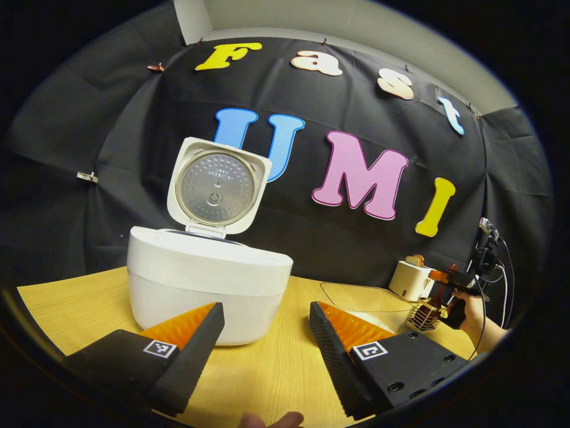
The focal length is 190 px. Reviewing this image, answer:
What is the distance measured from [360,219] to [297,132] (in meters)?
0.440

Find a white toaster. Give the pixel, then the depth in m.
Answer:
(412, 279), 0.646 m

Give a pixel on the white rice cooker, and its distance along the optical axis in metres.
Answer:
(210, 279), 0.189 metres

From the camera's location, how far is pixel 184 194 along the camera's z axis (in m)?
0.444

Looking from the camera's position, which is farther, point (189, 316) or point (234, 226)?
point (234, 226)

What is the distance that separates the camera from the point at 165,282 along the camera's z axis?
0.170 m

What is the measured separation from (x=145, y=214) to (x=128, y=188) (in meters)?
0.162

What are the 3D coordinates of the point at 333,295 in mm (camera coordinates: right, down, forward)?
(183, 336, 621)

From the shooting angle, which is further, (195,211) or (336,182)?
(336,182)

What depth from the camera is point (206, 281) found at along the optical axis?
18.8 centimetres

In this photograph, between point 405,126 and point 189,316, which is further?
point 405,126

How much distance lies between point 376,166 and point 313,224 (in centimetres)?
35.2

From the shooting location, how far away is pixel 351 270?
750 mm

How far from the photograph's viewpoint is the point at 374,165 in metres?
0.646

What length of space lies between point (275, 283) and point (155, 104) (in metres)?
1.008

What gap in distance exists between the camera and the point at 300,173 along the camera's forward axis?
0.663 m

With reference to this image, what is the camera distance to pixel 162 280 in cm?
16.8

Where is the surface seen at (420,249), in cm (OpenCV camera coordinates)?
(64.8, 18.1, 72.0)

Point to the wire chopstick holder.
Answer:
(424, 315)

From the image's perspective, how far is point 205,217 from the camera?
19.09 inches
